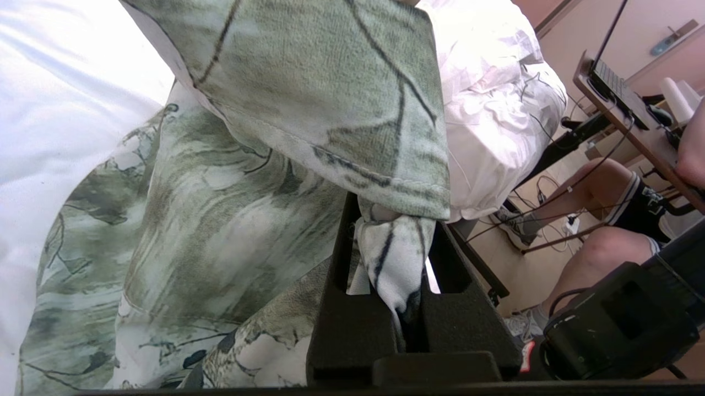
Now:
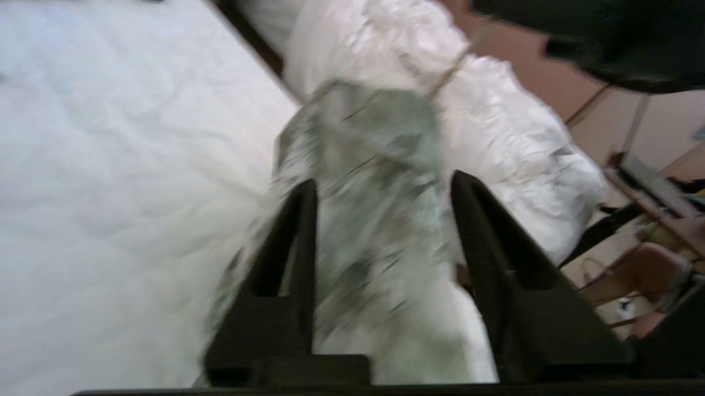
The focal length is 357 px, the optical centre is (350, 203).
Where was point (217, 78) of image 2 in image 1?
out of view
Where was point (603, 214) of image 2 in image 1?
[565, 129]
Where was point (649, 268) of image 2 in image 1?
[603, 184]
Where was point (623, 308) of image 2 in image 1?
[571, 222]
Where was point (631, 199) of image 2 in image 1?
[600, 109]
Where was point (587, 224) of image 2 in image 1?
[551, 139]
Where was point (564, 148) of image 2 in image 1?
[532, 55]
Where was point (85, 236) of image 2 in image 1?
out of view
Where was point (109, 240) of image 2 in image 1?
out of view
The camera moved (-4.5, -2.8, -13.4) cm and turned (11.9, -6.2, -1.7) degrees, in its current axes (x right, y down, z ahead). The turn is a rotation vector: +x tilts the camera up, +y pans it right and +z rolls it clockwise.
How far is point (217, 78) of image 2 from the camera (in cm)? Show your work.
Same point in image 1: out of view, so can't triangulate
Estimated depth ≈ 74.1 cm
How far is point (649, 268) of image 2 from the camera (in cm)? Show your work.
Same point in image 1: (603, 184)
Lens distortion: too large to triangulate
Estimated depth ≈ 135.6 cm
